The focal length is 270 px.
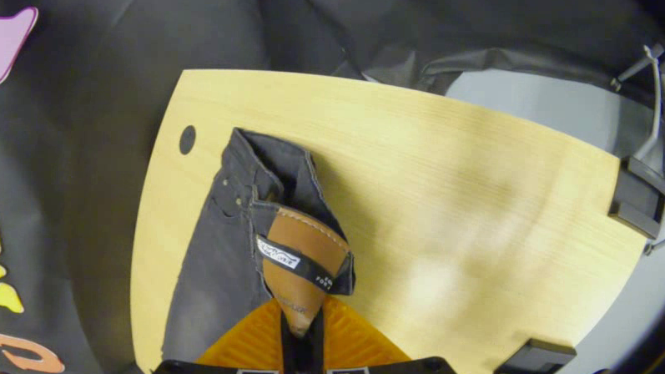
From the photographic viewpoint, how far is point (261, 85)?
0.323 metres

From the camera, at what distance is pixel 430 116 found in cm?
20.8

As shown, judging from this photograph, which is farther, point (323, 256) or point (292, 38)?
point (292, 38)

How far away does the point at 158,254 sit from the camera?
41.3 cm

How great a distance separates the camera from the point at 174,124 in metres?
0.427

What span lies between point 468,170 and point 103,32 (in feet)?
1.947

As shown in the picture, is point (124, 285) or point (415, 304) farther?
point (124, 285)

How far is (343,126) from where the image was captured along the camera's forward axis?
0.249 m

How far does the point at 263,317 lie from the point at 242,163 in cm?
22.8

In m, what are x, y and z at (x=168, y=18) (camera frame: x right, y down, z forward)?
(-0.308, -0.379, 0.353)

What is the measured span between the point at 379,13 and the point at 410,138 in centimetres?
69.8

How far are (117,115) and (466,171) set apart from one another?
556 mm

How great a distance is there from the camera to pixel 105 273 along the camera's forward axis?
17.10 inches

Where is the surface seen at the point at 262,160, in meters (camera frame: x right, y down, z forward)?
(-0.076, -0.033, 0.284)

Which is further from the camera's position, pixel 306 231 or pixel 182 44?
pixel 182 44

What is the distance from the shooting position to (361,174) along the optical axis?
0.237 m

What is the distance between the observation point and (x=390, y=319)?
0.205 metres
